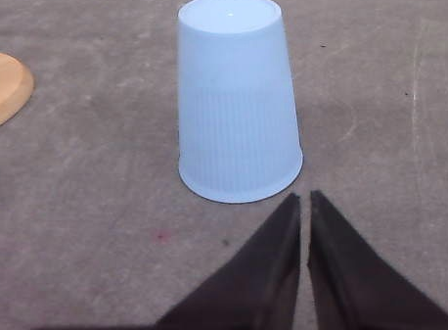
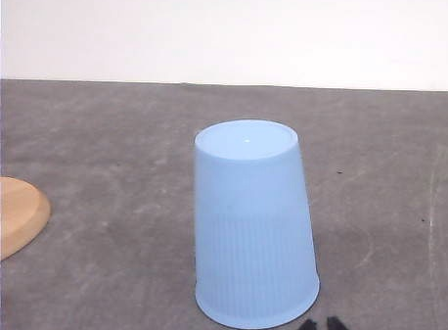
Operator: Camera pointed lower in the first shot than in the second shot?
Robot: Yes.
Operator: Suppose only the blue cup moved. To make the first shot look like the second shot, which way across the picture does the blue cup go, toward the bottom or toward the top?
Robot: Toward the bottom.
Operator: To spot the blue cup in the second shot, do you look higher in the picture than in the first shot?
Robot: No.
